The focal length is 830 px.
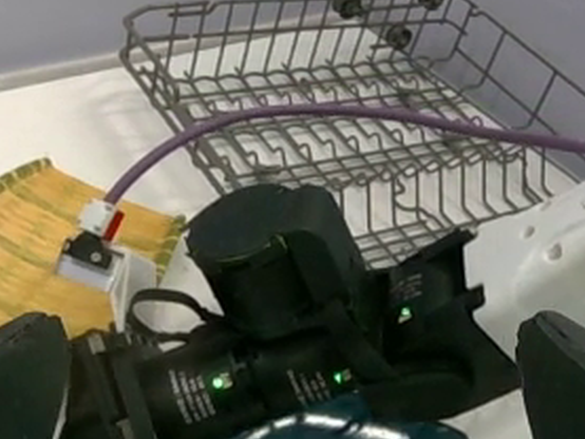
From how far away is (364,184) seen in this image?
765 mm

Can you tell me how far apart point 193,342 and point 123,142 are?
351 millimetres

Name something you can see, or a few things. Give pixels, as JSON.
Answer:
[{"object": "purple cable", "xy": [531, 140]}]

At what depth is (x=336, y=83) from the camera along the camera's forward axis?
89.9cm

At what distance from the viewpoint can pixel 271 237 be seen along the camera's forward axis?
0.37 meters

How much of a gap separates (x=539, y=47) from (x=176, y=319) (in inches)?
22.57

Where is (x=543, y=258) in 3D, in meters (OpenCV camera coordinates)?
(0.113, 0.018, 0.367)

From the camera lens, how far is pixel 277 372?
0.41m

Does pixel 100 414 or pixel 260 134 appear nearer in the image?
pixel 100 414

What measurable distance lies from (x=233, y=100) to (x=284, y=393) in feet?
1.52

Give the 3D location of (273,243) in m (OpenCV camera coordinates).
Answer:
(-0.008, 0.011, 0.371)

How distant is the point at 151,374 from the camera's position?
1.374 ft

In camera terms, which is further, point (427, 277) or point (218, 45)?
point (218, 45)

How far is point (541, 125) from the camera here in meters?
0.94

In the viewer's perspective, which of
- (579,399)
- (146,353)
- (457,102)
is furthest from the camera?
(457,102)

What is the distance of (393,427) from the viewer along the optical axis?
1.770 feet

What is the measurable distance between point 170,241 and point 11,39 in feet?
0.98

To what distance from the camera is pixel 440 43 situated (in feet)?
3.26
